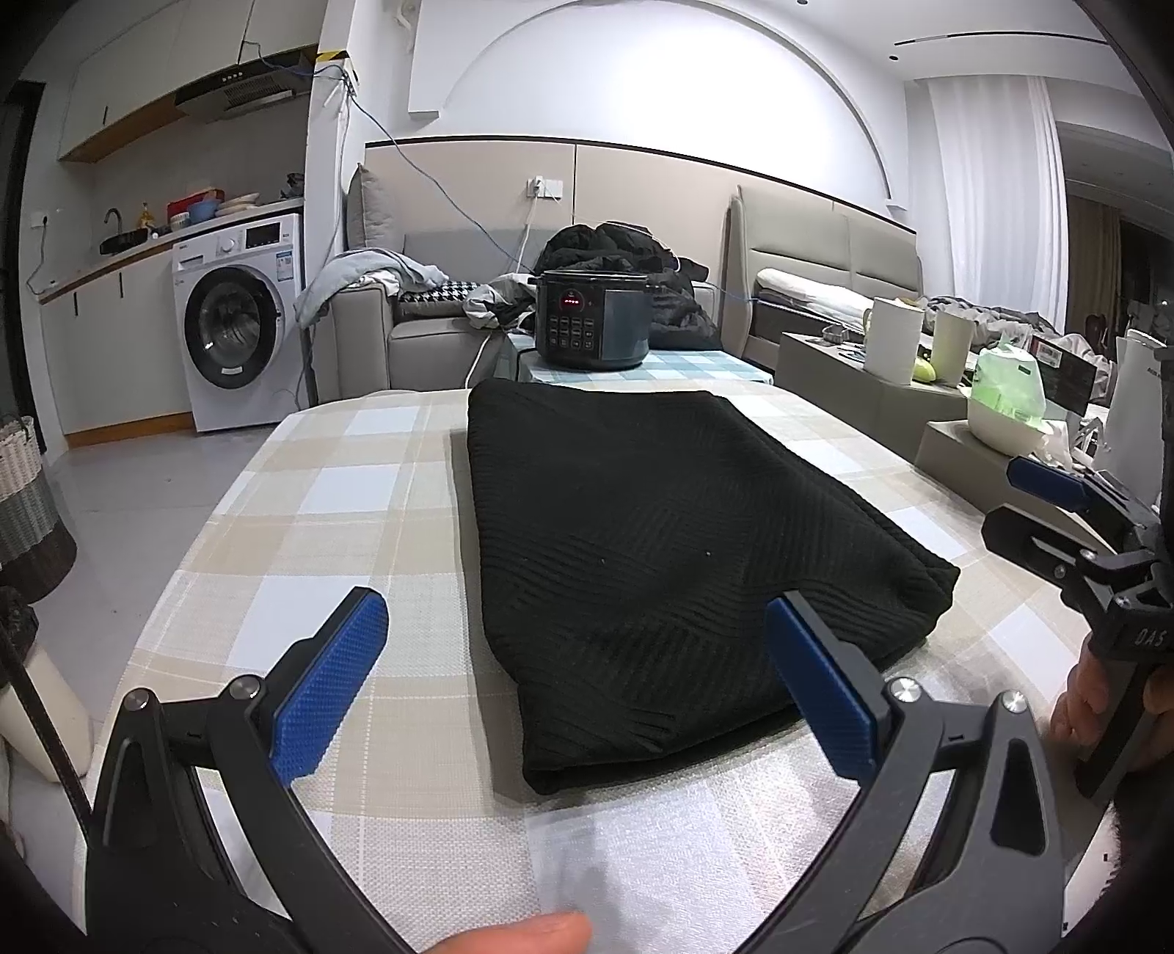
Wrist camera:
**In the camera's frame, with x right, y down, z forward, what is the (x, y, z) position of the dark electric cooker in centimetres?**
(3.7, -32.1, 101.2)

